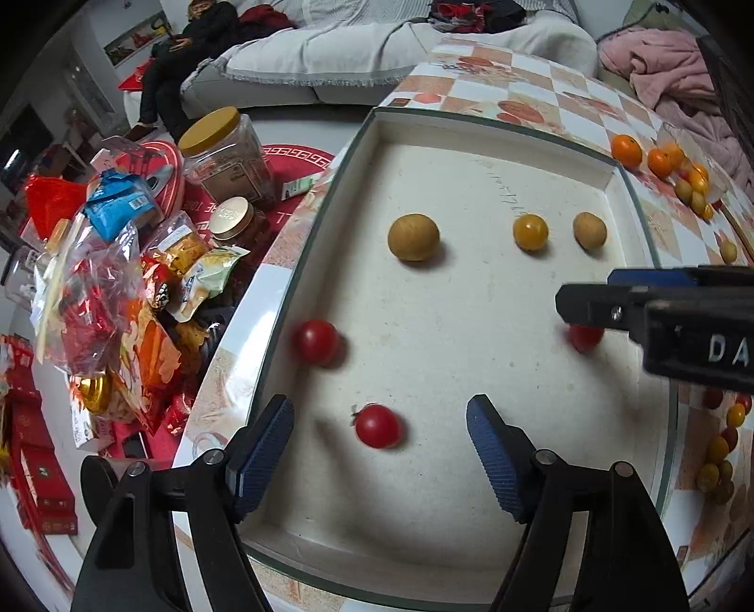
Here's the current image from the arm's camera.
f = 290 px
If the robot picked up the white tray at (409,526) and carried it over to the brownish fruit at (590,230), would it move up or down in the image?
A: down
B: up
B
right or left: where does the red cherry tomato at (378,426) have to go to get to the brownish fruit at (590,230)?
A: left
B: right
B
Picture-wise, does getting the brownish fruit at (590,230) to the red cherry tomato at (378,426) require moving it down or up?
A: up
B: down
B
